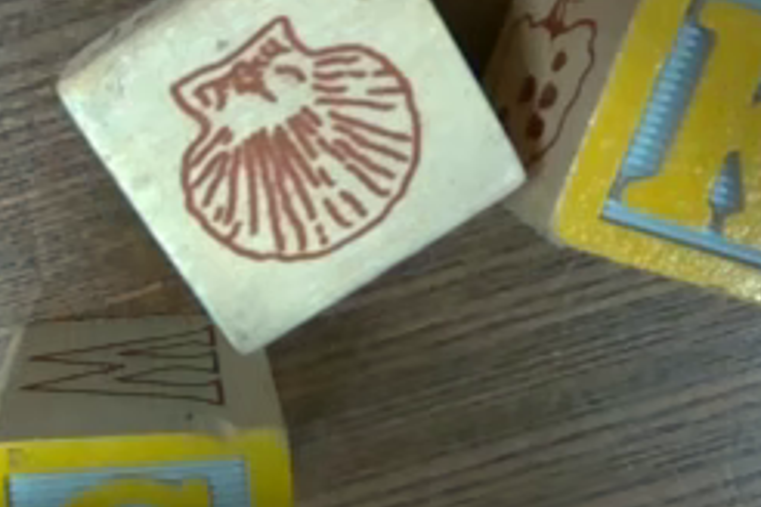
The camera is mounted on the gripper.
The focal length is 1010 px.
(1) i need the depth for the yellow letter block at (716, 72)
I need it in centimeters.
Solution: 8.5cm.
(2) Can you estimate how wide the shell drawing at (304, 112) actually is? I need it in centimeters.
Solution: 2.1cm.
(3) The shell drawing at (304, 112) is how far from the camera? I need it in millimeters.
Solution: 84mm.
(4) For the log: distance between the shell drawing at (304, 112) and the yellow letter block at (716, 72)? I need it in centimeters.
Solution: 3.5cm.
